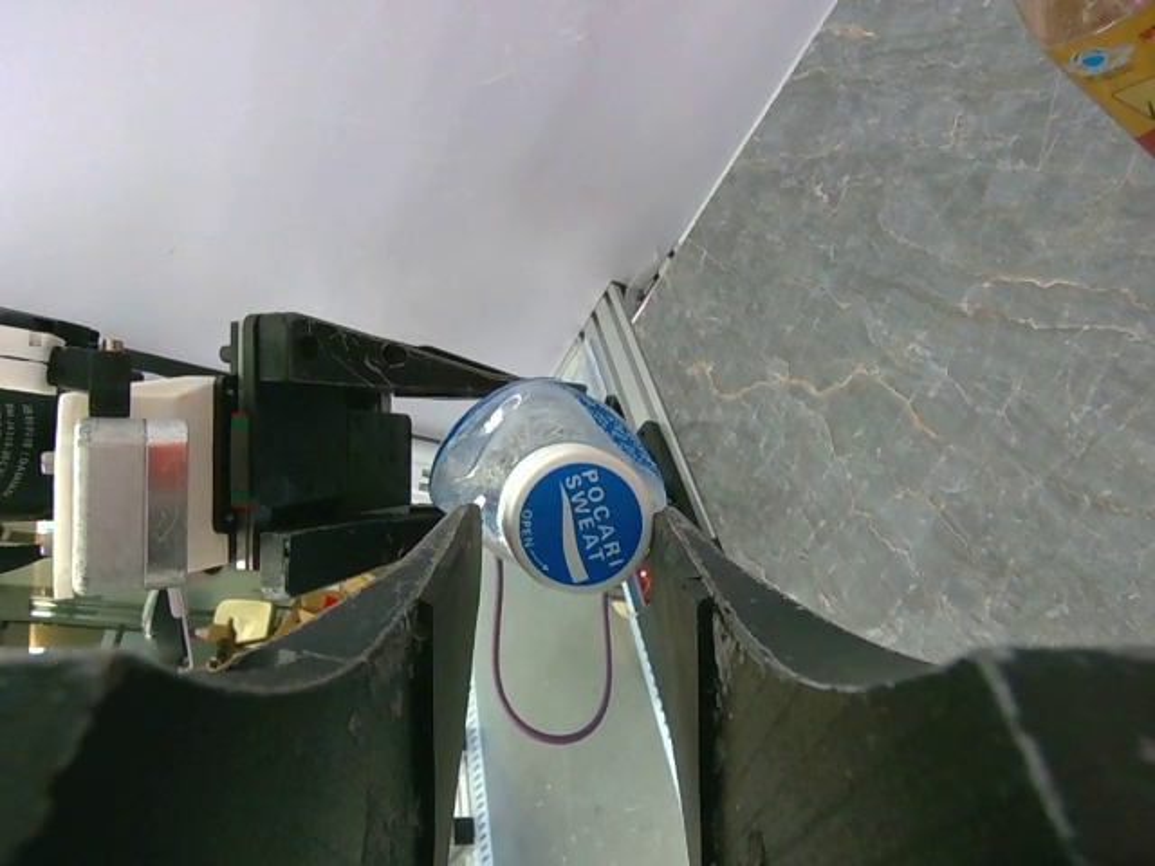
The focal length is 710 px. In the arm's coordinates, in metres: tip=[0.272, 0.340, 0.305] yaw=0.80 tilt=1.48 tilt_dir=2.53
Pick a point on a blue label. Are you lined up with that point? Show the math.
Blue label: pixel (580, 522)
Where the gripper would land, going straight down: (564, 518)
Offset right in the picture ~ 0.008 m
Offset up in the picture ~ -0.004 m
Picture right, in the arm's axes = (cos(yaw), sin(yaw)) = (cos(0.80), sin(0.80)) = (0.697, 0.717)
Picture up, in the arm's axes = (-sin(yaw), cos(yaw)) = (-0.717, 0.697)
Move = offset right * picture right + offset up * picture up = 0.008 * (0.697, 0.717) + (-0.004) * (-0.717, 0.697) = (0.008, 0.003) m
New position = tip + move = (0.272, 0.340) + (0.008, 0.003) = (0.280, 0.343) m
Length of the move = sqrt(0.008**2 + 0.003**2) = 0.009 m
Lined up (within 0.02 m)? 0.009 < 0.02, so yes
